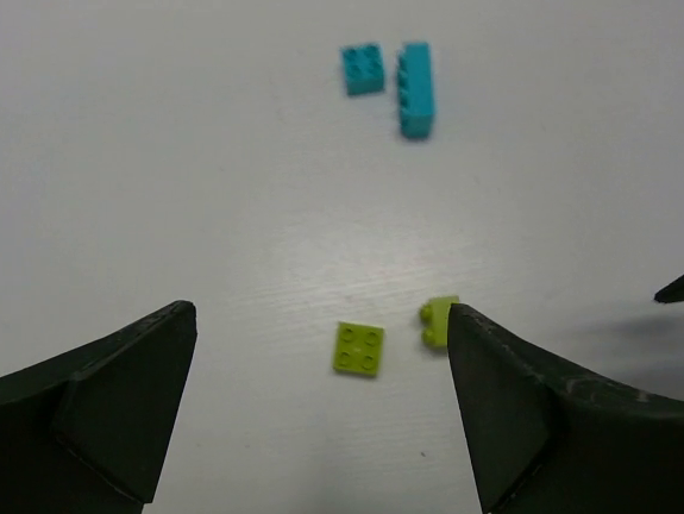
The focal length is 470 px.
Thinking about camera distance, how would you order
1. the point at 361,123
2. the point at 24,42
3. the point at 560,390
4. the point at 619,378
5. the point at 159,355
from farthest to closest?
the point at 24,42, the point at 361,123, the point at 619,378, the point at 159,355, the point at 560,390

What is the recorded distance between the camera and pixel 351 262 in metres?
0.347

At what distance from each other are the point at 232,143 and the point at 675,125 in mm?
349

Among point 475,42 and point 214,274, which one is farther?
point 475,42

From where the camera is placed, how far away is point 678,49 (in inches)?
15.08

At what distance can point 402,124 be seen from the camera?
0.363m

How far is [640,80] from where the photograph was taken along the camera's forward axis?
377 millimetres

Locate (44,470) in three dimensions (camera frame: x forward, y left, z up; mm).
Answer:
(74, 48, -35)

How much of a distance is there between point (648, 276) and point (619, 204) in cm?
5.7

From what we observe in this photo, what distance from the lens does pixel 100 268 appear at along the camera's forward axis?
35.3cm

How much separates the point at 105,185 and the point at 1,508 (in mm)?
348

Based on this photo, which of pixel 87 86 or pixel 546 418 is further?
pixel 87 86

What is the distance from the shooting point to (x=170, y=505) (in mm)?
310

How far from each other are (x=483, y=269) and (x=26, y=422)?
12.29 inches

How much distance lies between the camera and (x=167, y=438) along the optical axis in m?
0.128

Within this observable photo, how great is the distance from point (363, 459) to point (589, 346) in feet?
0.576

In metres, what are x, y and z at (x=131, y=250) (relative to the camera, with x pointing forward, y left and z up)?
(0.356, 0.162, 0.005)

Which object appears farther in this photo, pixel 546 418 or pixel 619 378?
pixel 619 378

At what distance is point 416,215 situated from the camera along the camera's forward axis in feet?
1.163

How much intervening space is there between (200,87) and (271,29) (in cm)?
8.1

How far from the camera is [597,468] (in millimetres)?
64

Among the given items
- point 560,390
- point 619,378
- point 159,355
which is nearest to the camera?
point 560,390

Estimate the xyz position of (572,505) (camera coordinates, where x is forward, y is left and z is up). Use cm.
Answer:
(7.2, -3.6, -3.8)
